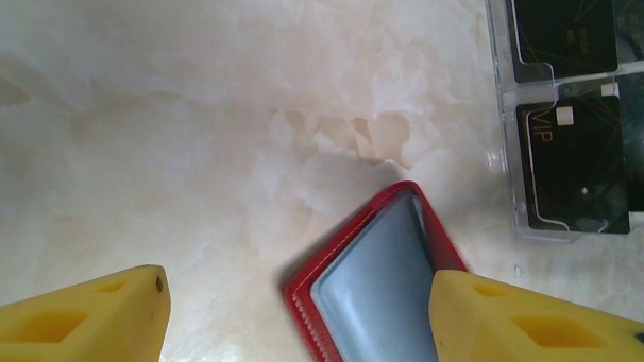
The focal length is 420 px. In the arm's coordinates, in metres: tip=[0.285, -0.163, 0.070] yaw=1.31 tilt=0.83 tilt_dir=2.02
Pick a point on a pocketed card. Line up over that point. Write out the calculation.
Pocketed card: at (572, 137)
Going straight down, the gripper lands at: (189, 245)
Gap right in the picture ≈ 0.229 m
Gap up in the picture ≈ 0.041 m
Picture right, in the arm's axes = (cos(yaw), sin(yaw)) = (cos(1.31), sin(1.31)) = (0.258, 0.966)
Picture up, in the arm's axes = (-sin(yaw), cos(yaw)) = (-0.966, 0.258)
Move = gap right × picture right + gap up × picture up = 0.229 × (0.258, 0.966) + 0.041 × (-0.966, 0.258) = (0.019, 0.232) m
Target = tip + move = (0.285, -0.163) + (0.019, 0.232) = (0.304, 0.069) m
Length of the move = √(0.019² + 0.232²) = 0.233 m
Lined up before the move (within 0.02 m)? 0.233 ≥ 0.02, so no
